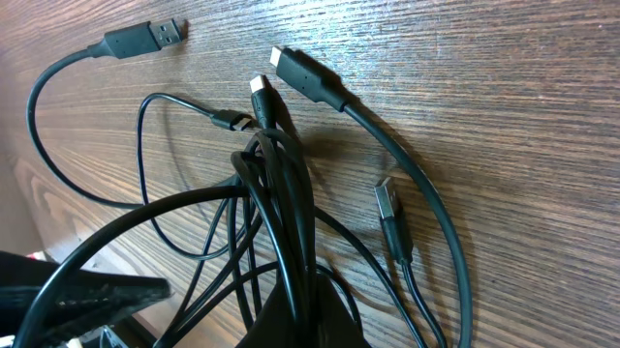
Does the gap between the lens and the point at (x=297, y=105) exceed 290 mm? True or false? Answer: False
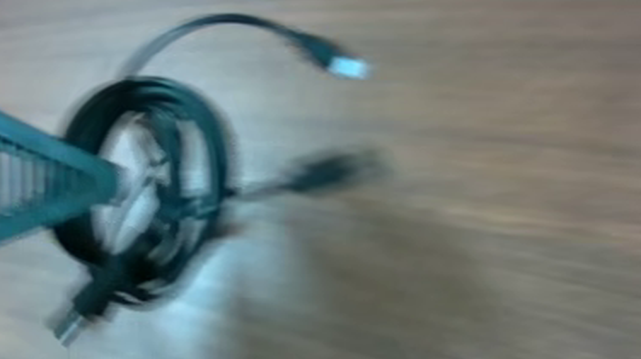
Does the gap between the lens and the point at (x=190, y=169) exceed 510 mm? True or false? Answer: False
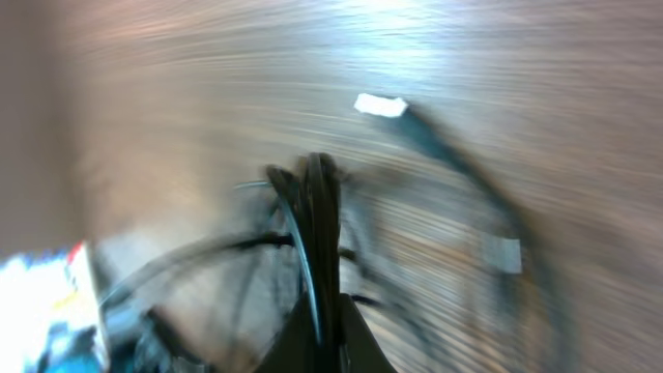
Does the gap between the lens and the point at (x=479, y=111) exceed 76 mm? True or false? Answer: True
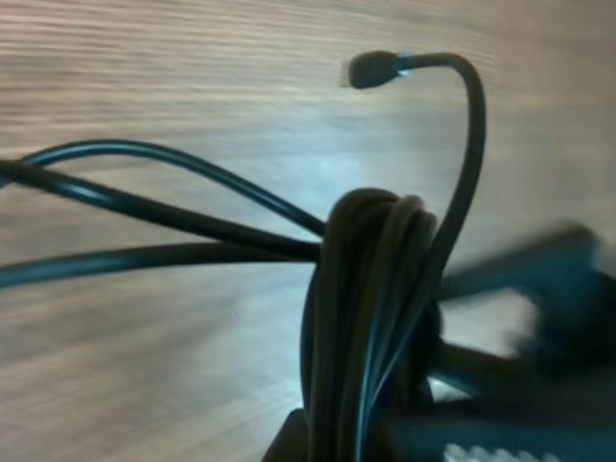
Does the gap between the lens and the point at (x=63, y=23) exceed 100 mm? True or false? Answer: True
